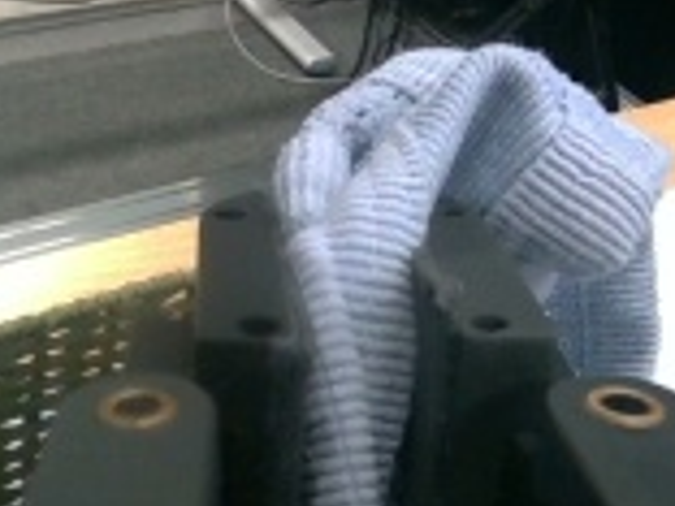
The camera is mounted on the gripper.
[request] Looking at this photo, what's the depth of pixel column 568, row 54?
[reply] About 175.8 centimetres.
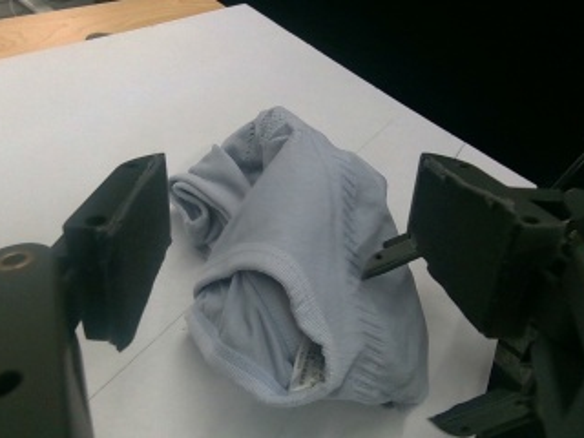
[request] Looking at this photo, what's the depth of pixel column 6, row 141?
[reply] About 29.4 centimetres.
